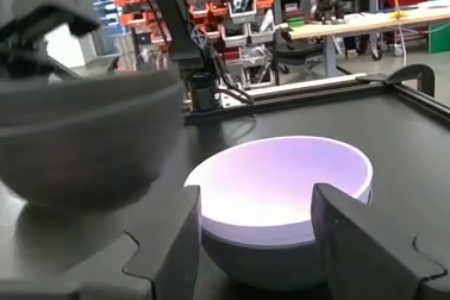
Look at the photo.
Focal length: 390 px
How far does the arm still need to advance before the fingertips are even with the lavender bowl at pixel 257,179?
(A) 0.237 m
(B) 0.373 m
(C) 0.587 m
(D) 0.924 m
A

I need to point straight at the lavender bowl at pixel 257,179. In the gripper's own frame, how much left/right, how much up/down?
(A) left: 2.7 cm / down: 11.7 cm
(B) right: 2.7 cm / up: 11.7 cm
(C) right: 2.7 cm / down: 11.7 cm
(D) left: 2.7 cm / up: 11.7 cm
C

